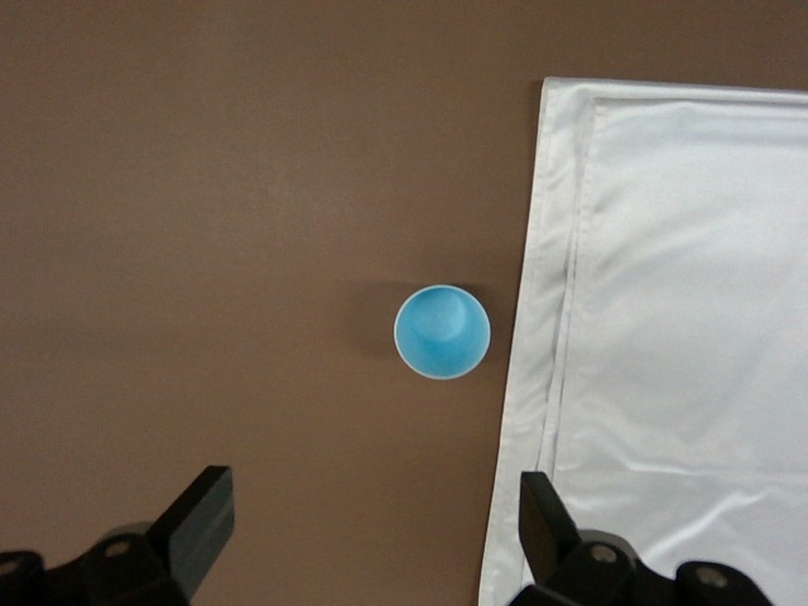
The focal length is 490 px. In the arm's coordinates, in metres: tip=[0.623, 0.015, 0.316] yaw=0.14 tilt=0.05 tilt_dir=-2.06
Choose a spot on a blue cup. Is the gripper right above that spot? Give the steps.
Blue cup: at (442, 331)
Going straight down, the gripper lands at: (406, 334)
Gap right in the picture ~ 0.034 m
Gap up in the picture ~ 0.000 m
Picture right, in the arm's axes = (cos(yaw), sin(yaw)) = (cos(0.14), sin(0.14)) = (0.990, 0.140)
Picture up, in the arm's axes = (-sin(yaw), cos(yaw)) = (-0.140, 0.990)
Move = gap right * picture right + gap up * picture up = 0.034 * (0.990, 0.140) + 0.000 * (-0.140, 0.990) = (0.034, 0.005) m
New position = tip + move = (0.623, 0.015) + (0.034, 0.005) = (0.657, 0.020) m
Distance to move = sqrt(0.034**2 + 0.005**2) = 0.034 m
Lined up (within 0.02 m)? 0.034 >= 0.02, so no
